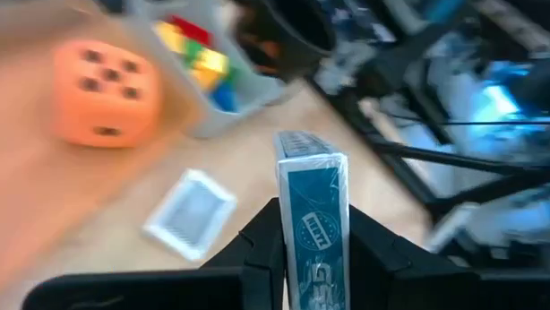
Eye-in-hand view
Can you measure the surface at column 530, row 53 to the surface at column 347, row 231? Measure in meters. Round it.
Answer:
Straight line: 0.24 meters.
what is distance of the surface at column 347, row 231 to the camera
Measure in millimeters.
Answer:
Approximately 77 millimeters.
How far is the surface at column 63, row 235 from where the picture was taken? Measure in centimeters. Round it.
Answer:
Looks like 27 centimeters.
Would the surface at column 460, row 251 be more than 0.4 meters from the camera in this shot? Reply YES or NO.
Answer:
YES
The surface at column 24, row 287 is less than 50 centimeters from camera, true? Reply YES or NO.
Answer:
YES
